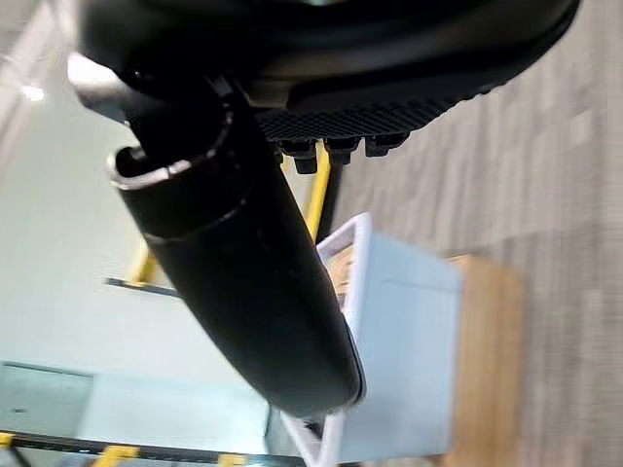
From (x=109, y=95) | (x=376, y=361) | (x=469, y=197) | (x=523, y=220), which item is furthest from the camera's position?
(x=469, y=197)

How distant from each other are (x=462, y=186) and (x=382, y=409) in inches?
32.00

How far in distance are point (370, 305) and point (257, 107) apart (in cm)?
60.8

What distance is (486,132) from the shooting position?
1018 millimetres

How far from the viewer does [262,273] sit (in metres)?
0.064

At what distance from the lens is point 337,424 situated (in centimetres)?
55.9

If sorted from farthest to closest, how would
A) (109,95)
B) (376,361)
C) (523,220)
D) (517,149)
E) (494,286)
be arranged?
(517,149) > (523,220) > (494,286) > (376,361) > (109,95)

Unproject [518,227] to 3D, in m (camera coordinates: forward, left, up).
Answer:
(0.809, -0.571, 0.045)

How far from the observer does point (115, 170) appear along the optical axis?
5.8cm

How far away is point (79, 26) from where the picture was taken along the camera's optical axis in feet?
0.153

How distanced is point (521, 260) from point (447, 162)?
21.35 inches

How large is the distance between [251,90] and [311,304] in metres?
0.049

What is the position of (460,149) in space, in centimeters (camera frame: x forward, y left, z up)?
(112.1, -57.2, 35.9)

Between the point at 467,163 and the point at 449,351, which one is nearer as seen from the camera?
the point at 449,351

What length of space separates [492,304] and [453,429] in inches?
11.88

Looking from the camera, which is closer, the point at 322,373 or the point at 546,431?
the point at 322,373

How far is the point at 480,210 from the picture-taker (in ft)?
3.107

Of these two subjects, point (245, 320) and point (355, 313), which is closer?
point (245, 320)

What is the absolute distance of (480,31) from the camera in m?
0.047

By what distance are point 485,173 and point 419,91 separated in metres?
1.084

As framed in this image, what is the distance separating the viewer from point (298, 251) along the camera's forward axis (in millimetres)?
68

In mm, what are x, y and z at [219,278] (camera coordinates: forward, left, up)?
(62, 19, -7)

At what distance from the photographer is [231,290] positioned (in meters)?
0.064
